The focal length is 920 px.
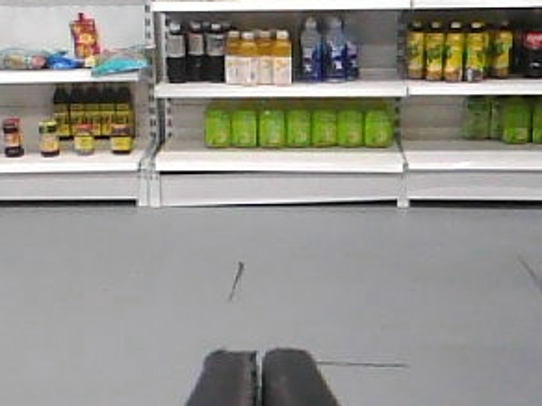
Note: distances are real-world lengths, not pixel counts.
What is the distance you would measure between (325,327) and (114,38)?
5.462 feet

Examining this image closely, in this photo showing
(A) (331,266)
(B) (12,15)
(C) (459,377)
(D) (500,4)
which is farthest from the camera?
(B) (12,15)

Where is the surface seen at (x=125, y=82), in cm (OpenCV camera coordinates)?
(-55.4, -45.6, 346.1)

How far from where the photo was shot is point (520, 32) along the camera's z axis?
3.251 metres

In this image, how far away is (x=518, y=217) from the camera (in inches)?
121.65

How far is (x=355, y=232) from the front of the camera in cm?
296.5

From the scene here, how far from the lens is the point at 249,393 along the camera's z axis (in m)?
0.101

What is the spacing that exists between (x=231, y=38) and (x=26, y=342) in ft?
4.547

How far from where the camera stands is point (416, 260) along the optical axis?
2738 millimetres

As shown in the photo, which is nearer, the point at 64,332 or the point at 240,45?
the point at 64,332

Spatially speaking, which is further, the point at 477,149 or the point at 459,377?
the point at 477,149

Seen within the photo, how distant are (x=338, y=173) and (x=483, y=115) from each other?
640 mm

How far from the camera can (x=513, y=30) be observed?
326.3 centimetres

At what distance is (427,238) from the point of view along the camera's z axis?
9.591 ft

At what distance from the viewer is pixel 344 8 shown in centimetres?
314.2

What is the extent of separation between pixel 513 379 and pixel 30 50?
2102 mm

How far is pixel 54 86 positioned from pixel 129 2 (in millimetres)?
427

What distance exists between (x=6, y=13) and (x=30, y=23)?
0.309 ft

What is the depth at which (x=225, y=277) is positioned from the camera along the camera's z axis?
2627mm

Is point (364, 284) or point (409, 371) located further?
point (364, 284)

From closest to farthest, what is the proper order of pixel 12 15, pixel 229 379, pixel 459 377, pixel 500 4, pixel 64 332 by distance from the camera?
pixel 229 379 → pixel 459 377 → pixel 64 332 → pixel 500 4 → pixel 12 15

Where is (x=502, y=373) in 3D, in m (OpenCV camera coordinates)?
(0.520, 0.386, 2.084)

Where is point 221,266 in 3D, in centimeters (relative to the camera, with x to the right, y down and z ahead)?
(-14.6, 18.9, 270.3)
